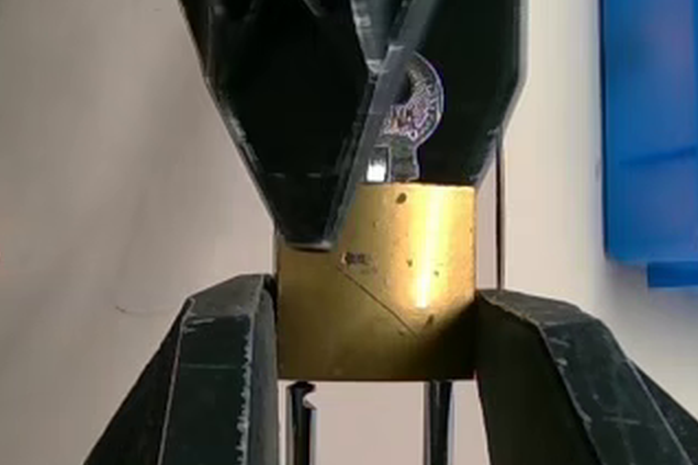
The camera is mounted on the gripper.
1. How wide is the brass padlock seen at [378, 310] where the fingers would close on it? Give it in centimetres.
The brass padlock seen at [378, 310]: about 2.4 centimetres.
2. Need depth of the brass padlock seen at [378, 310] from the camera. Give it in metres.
Estimated at 0.103 metres.
